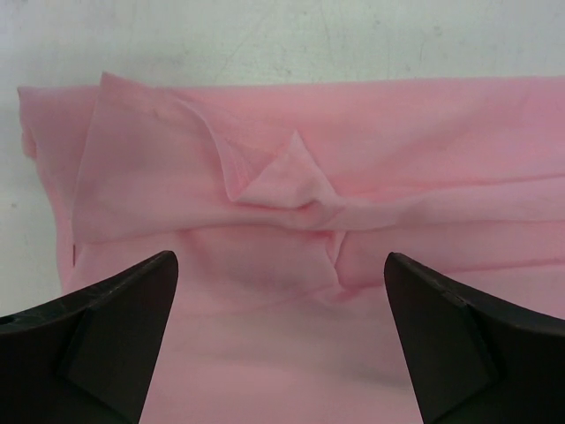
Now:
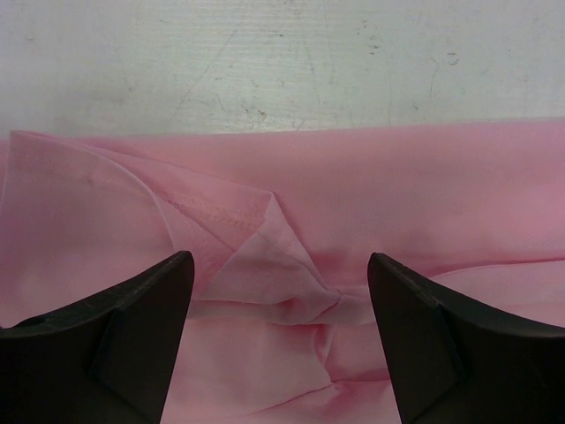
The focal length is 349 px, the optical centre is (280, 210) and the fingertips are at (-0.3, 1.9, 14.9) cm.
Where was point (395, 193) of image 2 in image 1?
[393, 132]
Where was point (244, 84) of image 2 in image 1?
[275, 49]
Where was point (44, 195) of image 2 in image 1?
[123, 125]
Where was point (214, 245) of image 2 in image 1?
[247, 167]
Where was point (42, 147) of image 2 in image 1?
[123, 88]
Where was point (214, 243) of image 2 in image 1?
[248, 166]
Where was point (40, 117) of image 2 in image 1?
[117, 71]
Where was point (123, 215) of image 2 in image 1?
[181, 144]
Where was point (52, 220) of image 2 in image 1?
[127, 145]
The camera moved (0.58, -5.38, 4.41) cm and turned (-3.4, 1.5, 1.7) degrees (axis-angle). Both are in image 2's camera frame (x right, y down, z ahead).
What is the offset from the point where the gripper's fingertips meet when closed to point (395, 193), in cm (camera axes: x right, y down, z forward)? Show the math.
In image 1: (393, 132)
Lens distortion: small
With the camera's turn undone = (393, 132) rotated by (3.4, -1.5, -1.7) degrees = (382, 107)
Parallax in y = 107 - 193 = -86 px
Pixels from centre = 107 - 210 = -103 px
Depth = (focal length × move down - pixels from centre × move ahead) / parallax = (349 × (-5.38) - (-103) × 4.41) / (-86) = (-1877.62 - (-454.23)) / (-86) = -1423.39 / (-86) = 16.6 cm
Right of the camera = (x - centre x) × depth / focal length = (395 - 280) × 16.6 / 349 = 5.5 cm
Down from the camera = (y - centre y) × depth / focal length = (193 - 210) × 16.6 / 349 = -0.8 cm
From the fingertips = (right, down, depth) - fingertips = (5.5, -0.8, 16.6) - (-0.3, 1.9, 14.9) = (5.8, -2.7, 1.7) cm
Is that point where the fingertips would close? no
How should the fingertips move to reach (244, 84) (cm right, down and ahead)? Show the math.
In image 1: (275, 49)
Lens distortion: small
With the camera's turn undone = (275, 49) rotated by (3.4, -1.5, -1.7) degrees = (260, 23)
Parallax in y = 23 - 84 = -61 px
Pixels from centre = 23 - 210 = -187 px
Depth = (focal length × move down - pixels from centre × move ahead) / parallax = (349 × (-5.38) - (-187) × 4.41) / (-61) = (-1877.62 - (-824.67)) / (-61) = -1052.95 / (-61) = 17.3 cm
Right of the camera = (x - centre x) × depth / focal length = (244 - 280) × 17.3 / 349 = -1.8 cm
Down from the camera = (y - centre y) × depth / focal length = (84 - 210) × 17.3 / 349 = -6.2 cm
From the fingertips = (right, down, depth) - fingertips = (-1.8, -6.2, 17.3) - (-0.3, 1.9, 14.9) = (-1.5, -8.1, 2.4) cm
Is that point where the fingertips would close? no
